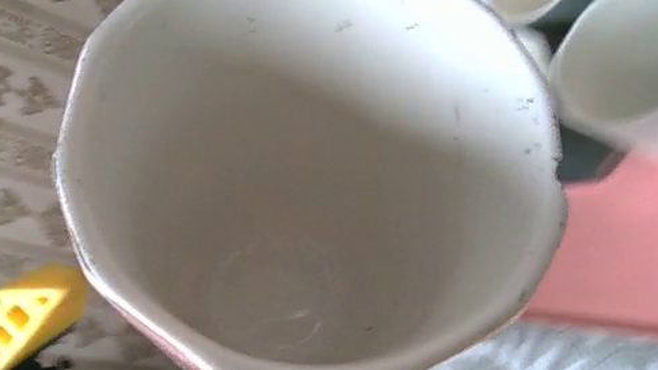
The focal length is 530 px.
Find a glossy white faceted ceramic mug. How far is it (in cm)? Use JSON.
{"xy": [310, 189], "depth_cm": 13.5}
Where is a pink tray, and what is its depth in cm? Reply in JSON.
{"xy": [626, 273], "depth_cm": 35.0}
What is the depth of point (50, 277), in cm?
23.3
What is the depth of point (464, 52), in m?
0.099
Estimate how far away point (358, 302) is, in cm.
13.3
